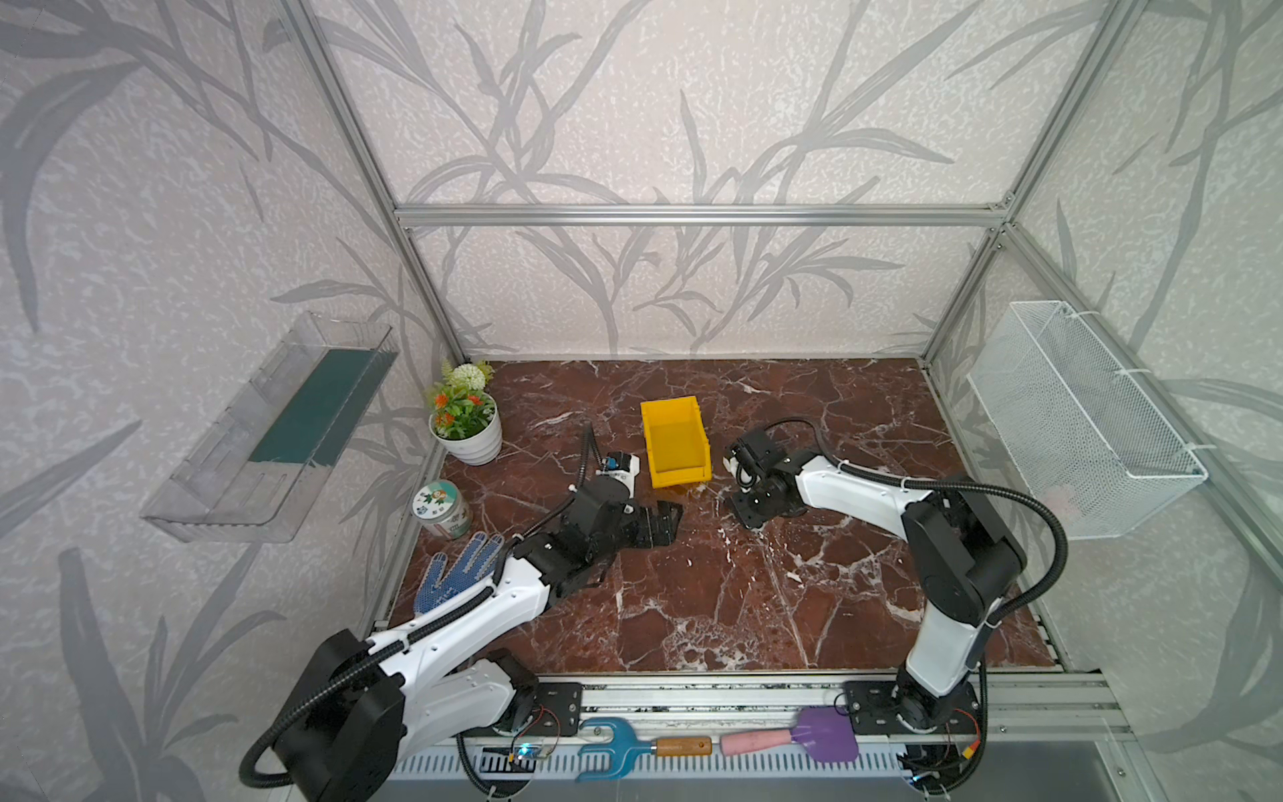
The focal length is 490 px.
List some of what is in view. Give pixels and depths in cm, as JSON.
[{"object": "purple trowel pink handle", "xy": [826, 734], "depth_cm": 72.8}, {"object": "white wire mesh basket", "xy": [1116, 472], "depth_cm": 61.6}, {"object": "blue garden fork wooden handle", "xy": [625, 748], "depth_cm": 70.2}, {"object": "aluminium base rail", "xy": [633, 719], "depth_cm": 75.2}]
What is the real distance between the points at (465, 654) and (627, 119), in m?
0.835
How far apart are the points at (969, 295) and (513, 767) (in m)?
1.239
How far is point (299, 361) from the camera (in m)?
0.749
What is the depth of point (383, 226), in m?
0.954
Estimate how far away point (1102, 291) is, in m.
0.788
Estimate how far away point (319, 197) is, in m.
0.791
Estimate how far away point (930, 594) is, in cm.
52.2
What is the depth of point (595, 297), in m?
1.146
